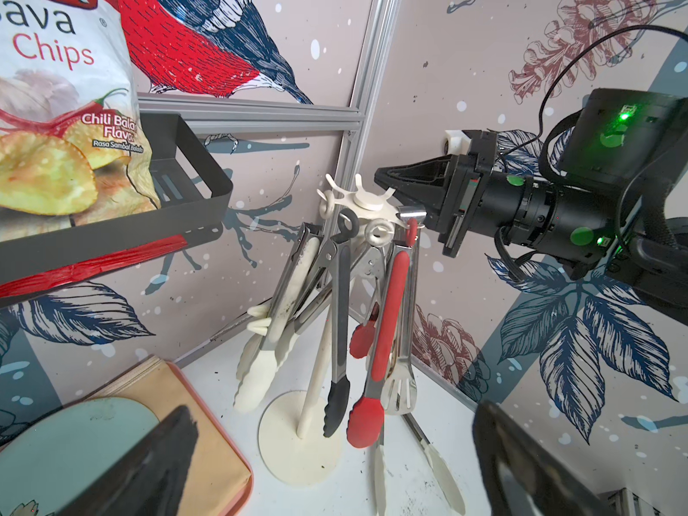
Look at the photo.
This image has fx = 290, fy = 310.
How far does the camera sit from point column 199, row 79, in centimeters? 37 centimeters
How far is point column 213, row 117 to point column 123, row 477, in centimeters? 36 centimeters
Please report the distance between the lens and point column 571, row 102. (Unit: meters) 0.44 meters
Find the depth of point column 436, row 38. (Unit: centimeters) 51 centimeters
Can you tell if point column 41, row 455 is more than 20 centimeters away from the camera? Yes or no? yes
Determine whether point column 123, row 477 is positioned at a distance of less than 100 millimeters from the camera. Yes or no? yes
